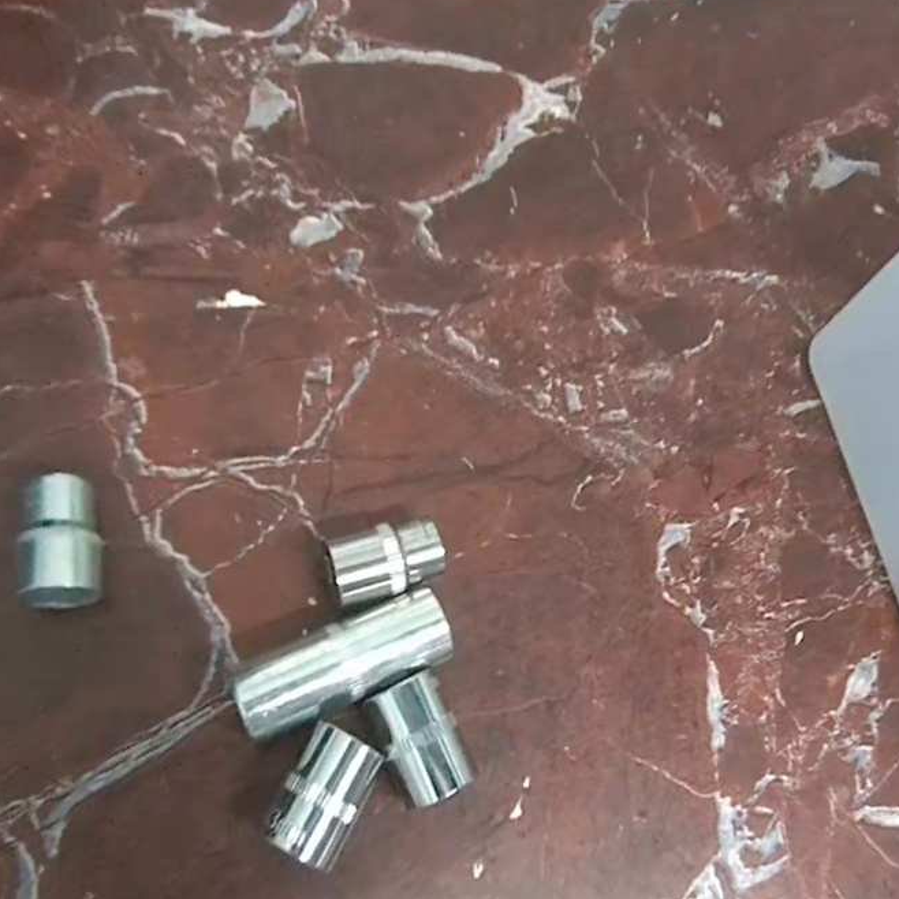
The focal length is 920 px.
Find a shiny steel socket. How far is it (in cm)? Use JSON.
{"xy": [394, 640], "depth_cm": 19.9}
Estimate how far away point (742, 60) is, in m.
0.270
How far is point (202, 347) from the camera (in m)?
0.214
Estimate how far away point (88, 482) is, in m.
0.203
